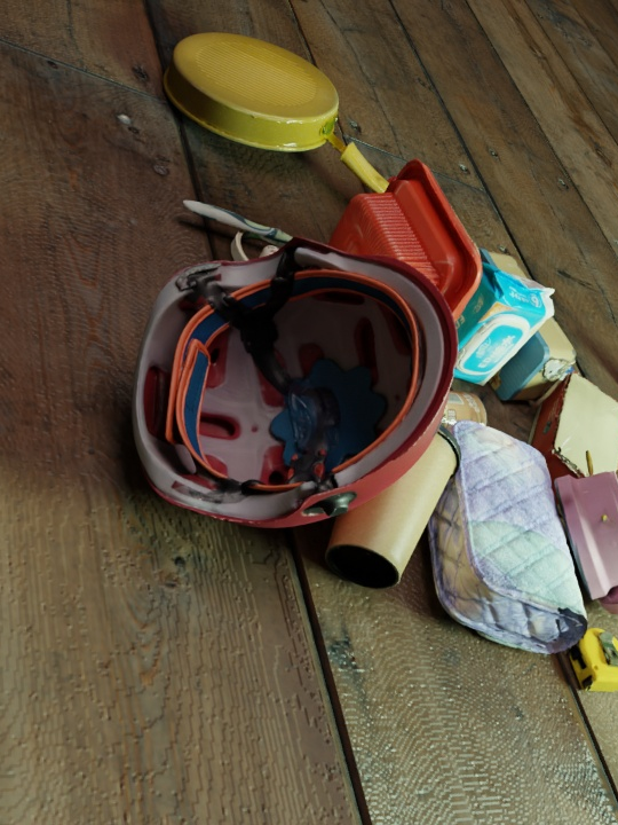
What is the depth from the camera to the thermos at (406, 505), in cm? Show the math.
Edge pixels: (439, 427), (359, 585)
Physical size across the view ≈ 14.3 cm
Apparent size = √((439 − 359)² + (585 − 427)²) = 177 px
Focal length ≈ 1050 px
Distance from the camera = focal length × physical size ÷ apparent size = 1050 × 14.3 ÷ 177 = 84.8 cm
